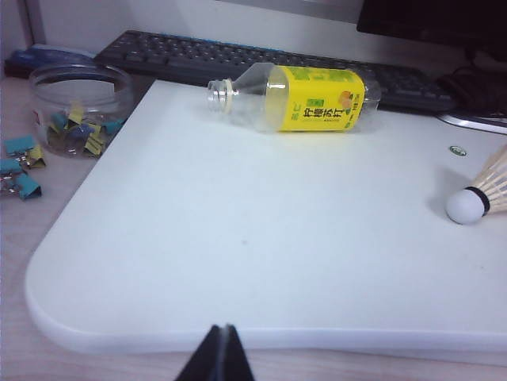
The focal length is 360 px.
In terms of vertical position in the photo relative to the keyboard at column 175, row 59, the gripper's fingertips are further down.
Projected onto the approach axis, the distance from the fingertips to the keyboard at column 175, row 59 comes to 39.6 centimetres.
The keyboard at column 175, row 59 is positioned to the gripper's left.
